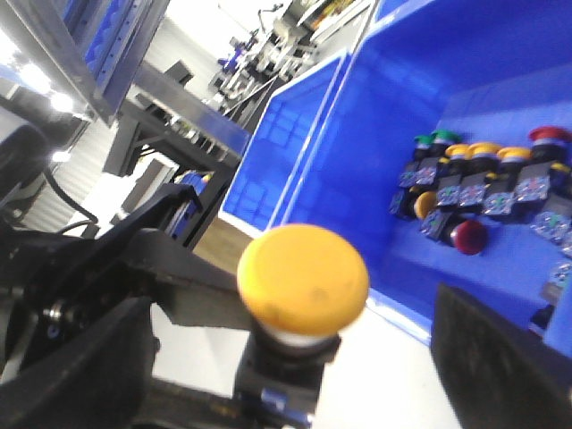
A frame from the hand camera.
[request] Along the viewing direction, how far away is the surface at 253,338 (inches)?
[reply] 5.9 in
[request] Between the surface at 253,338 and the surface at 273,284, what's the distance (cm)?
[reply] 3.8 cm
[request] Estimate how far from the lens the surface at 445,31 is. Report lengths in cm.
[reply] 51.2 cm
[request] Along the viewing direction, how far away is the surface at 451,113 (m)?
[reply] 0.626 m
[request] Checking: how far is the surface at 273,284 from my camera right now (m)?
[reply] 0.120 m
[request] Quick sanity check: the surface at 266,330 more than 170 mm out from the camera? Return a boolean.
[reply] false
